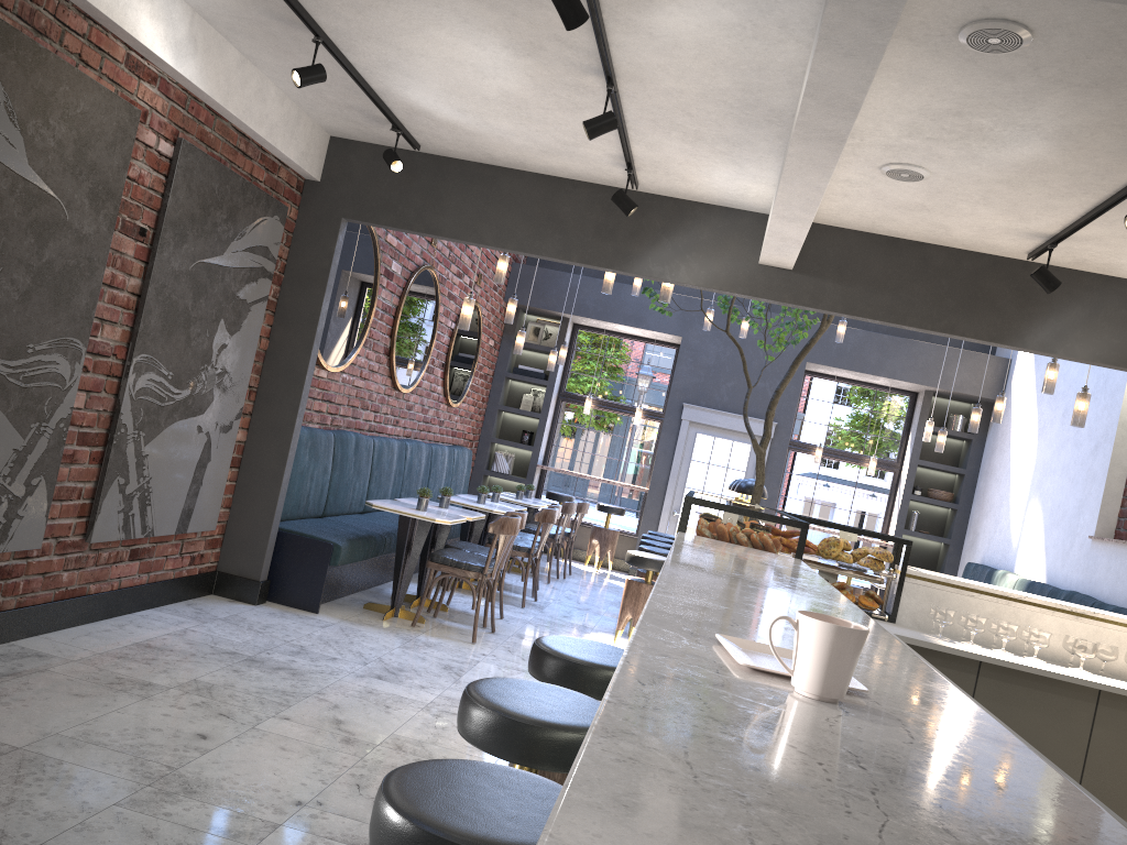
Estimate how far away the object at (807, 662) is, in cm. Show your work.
Edges: (717, 634), (854, 669)
Real span ~ 19.0 cm
Span in pixels = sqrt((854 - 717)**2 + (669 - 634)**2) = 141 px
Focal length ~ 980 px
Depth = focal length * real span / span in pixels = 980 * 19.0 / 141 = 132.1 cm
